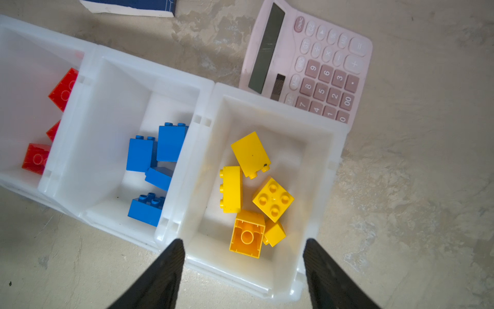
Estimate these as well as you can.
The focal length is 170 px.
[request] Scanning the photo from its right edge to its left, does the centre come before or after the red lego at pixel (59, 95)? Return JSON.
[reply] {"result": "before"}
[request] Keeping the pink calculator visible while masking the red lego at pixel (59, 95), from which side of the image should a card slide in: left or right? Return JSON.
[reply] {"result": "left"}
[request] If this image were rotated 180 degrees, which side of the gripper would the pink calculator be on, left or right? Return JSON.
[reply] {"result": "left"}
